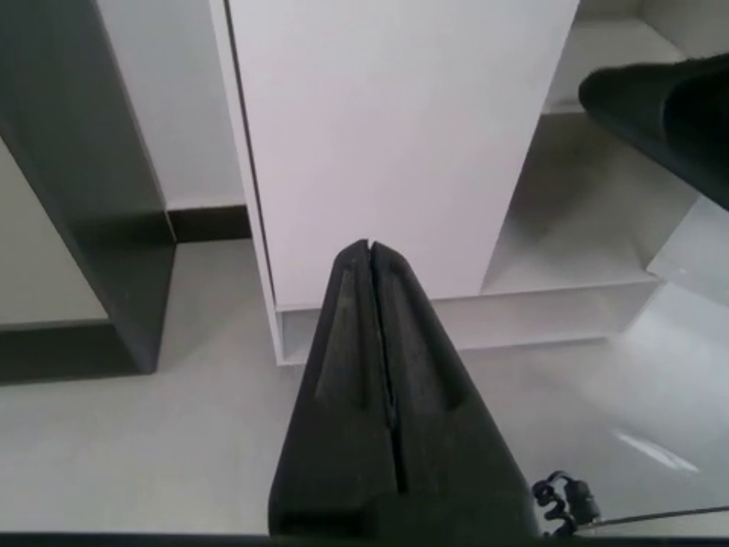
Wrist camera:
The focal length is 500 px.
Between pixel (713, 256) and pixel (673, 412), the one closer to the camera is pixel (713, 256).
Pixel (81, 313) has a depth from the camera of 0.51 m.
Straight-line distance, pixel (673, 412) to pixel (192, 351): 0.63 m.
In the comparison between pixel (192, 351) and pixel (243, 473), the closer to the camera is pixel (243, 473).
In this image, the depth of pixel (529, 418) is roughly 0.63 m.
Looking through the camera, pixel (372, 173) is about 0.42 m away.
